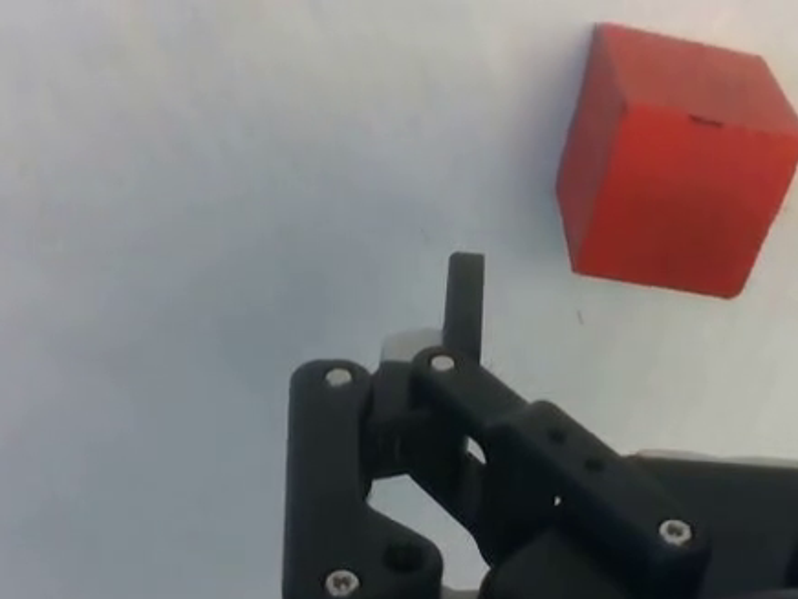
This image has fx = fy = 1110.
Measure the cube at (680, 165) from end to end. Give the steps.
Physical span ~ 6.7 cm
Opposite edges: (654, 284), (707, 47)
Span in pixels = sqrt((707 - 654)**2 + (284 - 47)**2) = 243 px
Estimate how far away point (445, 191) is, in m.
0.333
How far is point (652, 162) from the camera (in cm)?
27.6
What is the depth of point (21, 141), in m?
0.312
